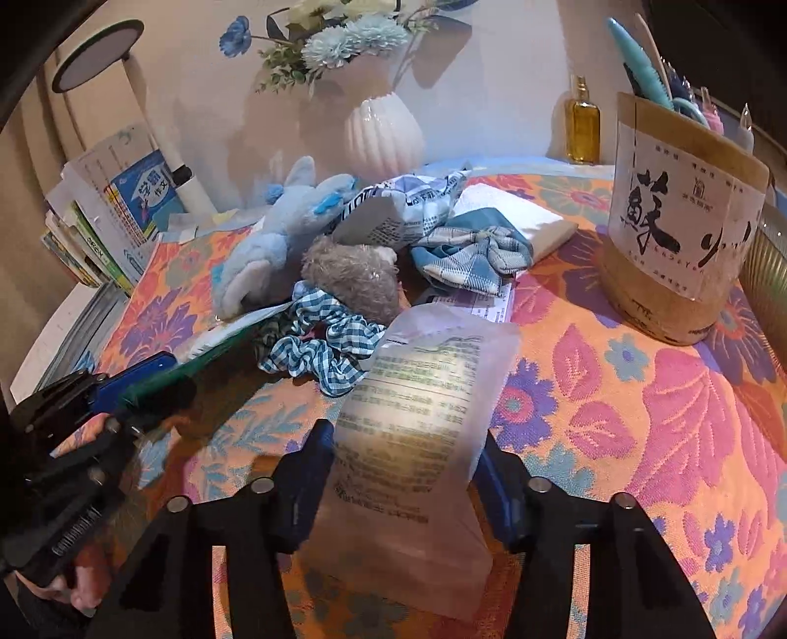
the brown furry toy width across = 3.1 centimetres
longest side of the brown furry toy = 5.0 centimetres
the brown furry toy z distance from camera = 14.0 centimetres
